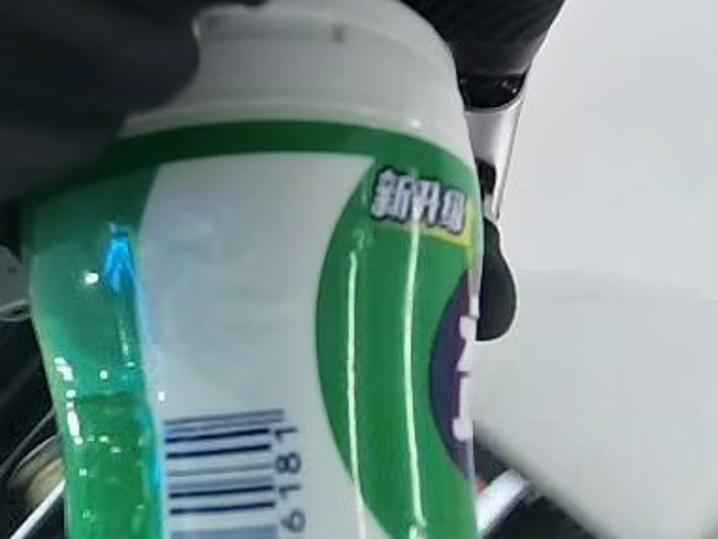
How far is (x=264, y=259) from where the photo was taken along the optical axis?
0.060m

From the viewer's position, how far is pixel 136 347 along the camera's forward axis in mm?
60

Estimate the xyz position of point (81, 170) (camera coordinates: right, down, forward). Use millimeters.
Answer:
(-30, -11, 63)

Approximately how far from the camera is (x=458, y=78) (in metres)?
0.084

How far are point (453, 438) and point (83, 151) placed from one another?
0.167 feet

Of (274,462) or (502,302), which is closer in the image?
(274,462)

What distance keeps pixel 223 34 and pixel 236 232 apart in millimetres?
20

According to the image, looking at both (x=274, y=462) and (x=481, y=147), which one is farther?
(x=481, y=147)

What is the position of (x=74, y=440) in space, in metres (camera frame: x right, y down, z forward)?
(-0.033, 0.020, 0.065)

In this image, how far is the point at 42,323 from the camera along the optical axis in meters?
0.068

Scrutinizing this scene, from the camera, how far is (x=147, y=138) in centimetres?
6.2

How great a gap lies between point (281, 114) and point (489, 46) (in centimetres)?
3.2

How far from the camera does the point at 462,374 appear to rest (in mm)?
71

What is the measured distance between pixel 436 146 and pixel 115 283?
0.038 metres

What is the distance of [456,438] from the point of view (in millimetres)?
68

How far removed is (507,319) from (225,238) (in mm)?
60

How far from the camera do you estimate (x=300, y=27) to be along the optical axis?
62 mm

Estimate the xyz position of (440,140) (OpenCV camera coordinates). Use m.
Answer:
(0.009, -0.015, 0.069)

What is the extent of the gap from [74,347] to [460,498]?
4.7cm

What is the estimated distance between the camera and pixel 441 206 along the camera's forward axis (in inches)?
2.70
